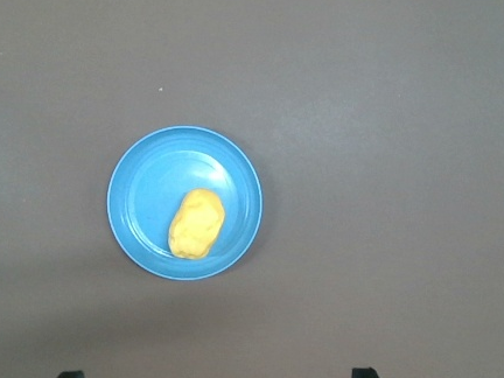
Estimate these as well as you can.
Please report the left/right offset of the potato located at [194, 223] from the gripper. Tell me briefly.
Estimate: 5.3 cm left.
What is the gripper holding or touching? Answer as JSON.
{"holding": null, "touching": null}
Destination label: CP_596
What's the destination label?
CP_596
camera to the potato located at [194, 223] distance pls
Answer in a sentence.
I'd say 55.6 cm.
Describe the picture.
A yellow, potato-like lump sits on a round blue plate on a plain grey-brown surface.
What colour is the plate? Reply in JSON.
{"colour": "blue"}
